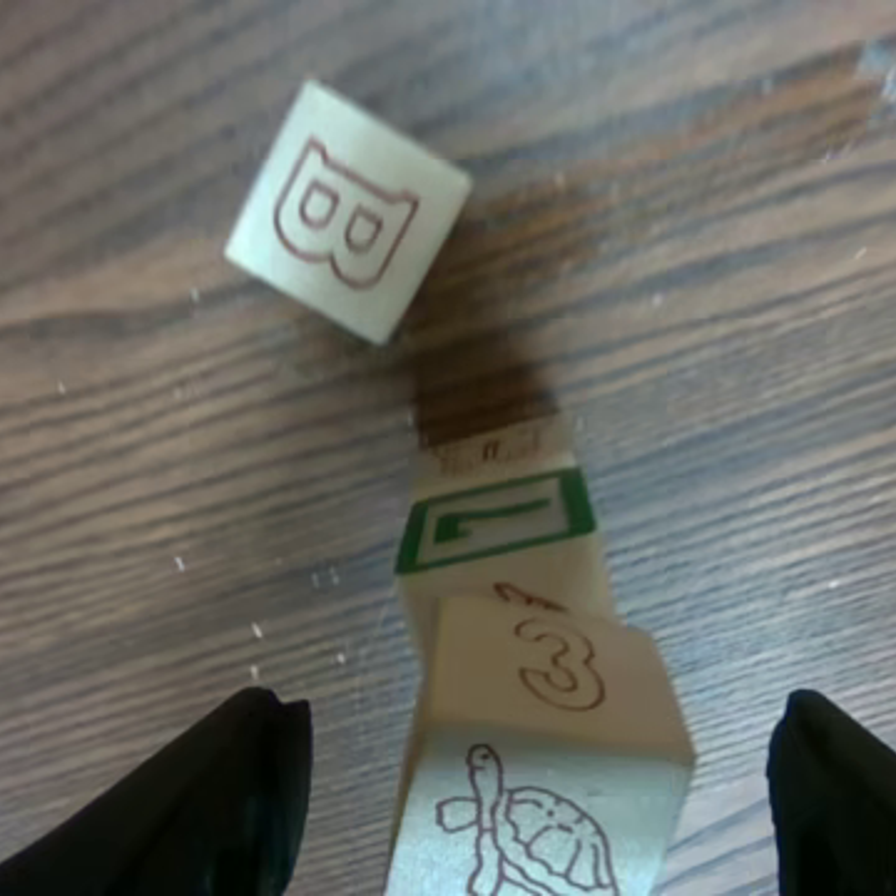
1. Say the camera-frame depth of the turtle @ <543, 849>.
87 mm
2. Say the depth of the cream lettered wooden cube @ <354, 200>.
125 mm
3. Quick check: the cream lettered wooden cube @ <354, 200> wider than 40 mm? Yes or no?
no
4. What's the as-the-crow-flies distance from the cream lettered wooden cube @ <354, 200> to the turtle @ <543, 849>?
94 mm
